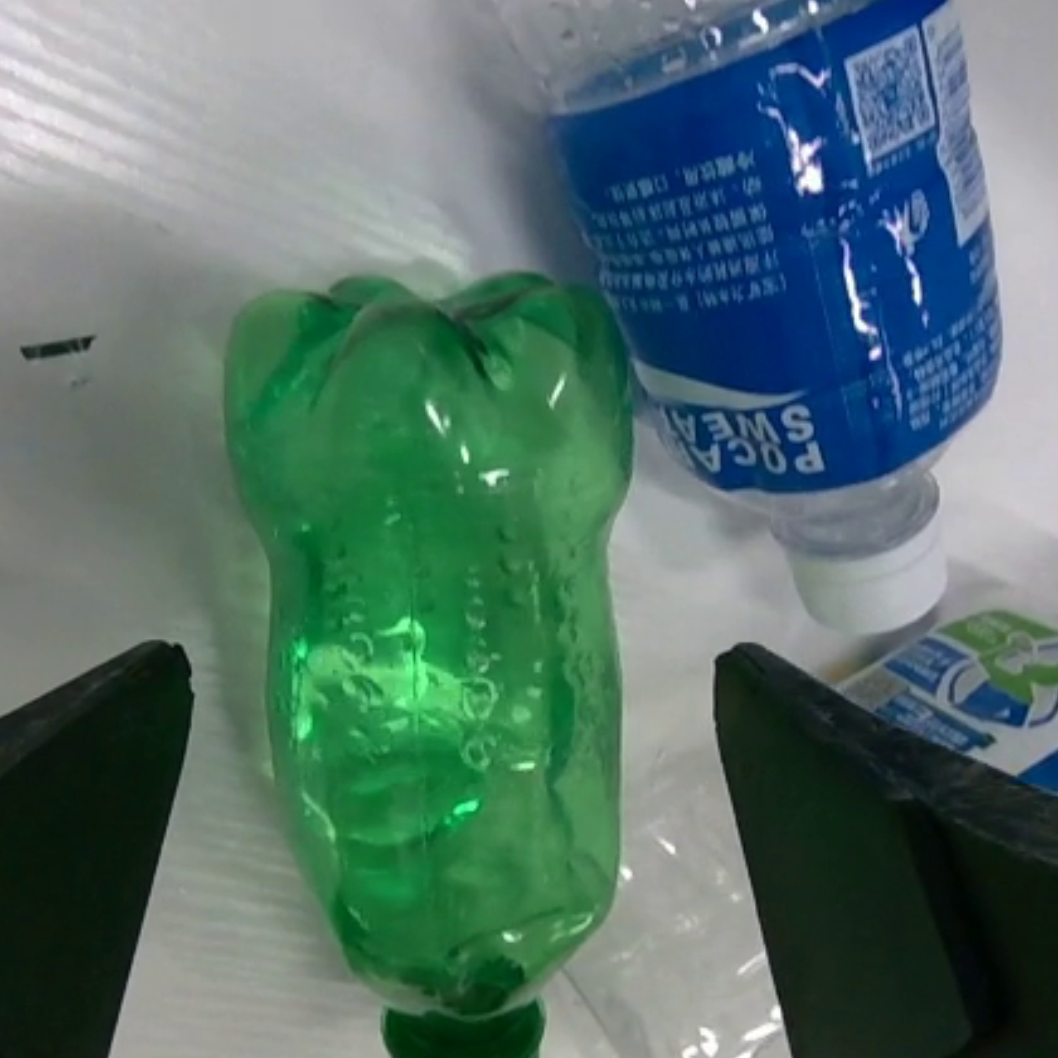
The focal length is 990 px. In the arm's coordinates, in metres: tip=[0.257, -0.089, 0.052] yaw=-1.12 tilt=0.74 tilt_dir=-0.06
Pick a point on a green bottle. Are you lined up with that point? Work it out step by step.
Green bottle: at (437, 452)
Where the gripper would land if lowered straight down: (452, 663)
Gap right in the image ≈ -0.004 m
Gap up in the image ≈ 0.033 m
Image right, in the arm's axes = (cos(yaw), sin(yaw)) = (cos(-1.12), sin(-1.12)) = (0.436, -0.900)
Image up, in the arm's axes = (-sin(yaw), cos(yaw)) = (0.900, 0.436)
Move = gap right × image right + gap up × image up = -0.004 × (0.436, -0.900) + 0.033 × (0.900, 0.436) = (0.028, 0.018) m
Target = tip + move = (0.257, -0.089) + (0.028, 0.018) = (0.285, -0.071) m
Length of the move = √(0.028² + 0.018²) = 0.033 m
Lined up (within 0.02 m)? 0.033 ≥ 0.02, so no
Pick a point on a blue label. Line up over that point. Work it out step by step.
Blue label: at (782, 207)
Where the gripper would land if lowered straight down: (452, 663)
Gap right in the image ≈ 0.045 m
Gap up in the image ≈ 0.066 m
Image right, in the arm's axes = (cos(yaw), sin(yaw)) = (cos(-1.12), sin(-1.12)) = (0.436, -0.900)
Image up, in the arm's axes = (-sin(yaw), cos(yaw)) = (0.900, 0.436)
Move = gap right × image right + gap up × image up = 0.045 × (0.436, -0.900) + 0.066 × (0.900, 0.436) = (0.079, -0.012) m
Target = tip + move = (0.257, -0.089) + (0.079, -0.012) = (0.336, -0.101) m
Length of the move = √(0.079² + (-0.012)²) = 0.080 m
Lined up already (within 0.02 m)? 0.080 ≥ 0.02, so no
